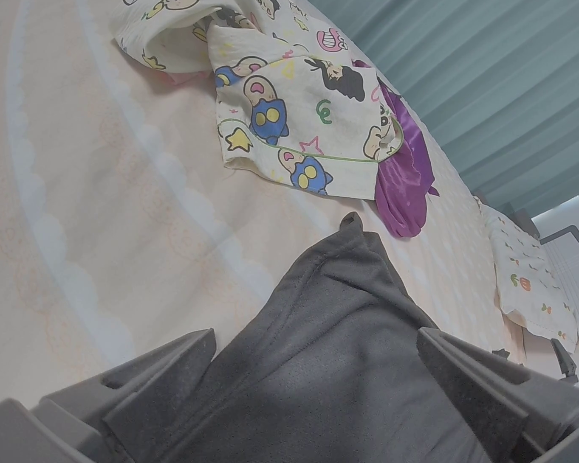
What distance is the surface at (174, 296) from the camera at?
4.1 inches

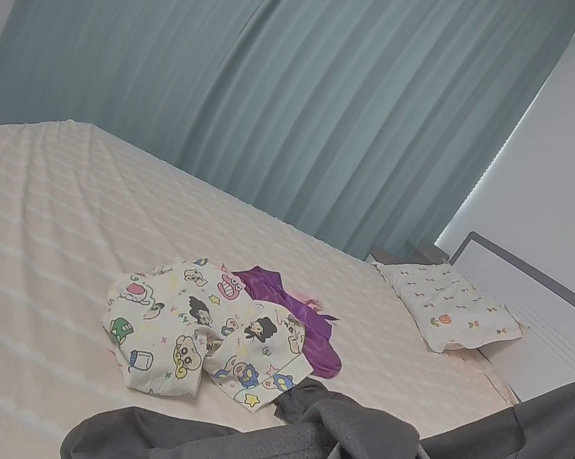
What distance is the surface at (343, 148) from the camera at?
65.1 inches

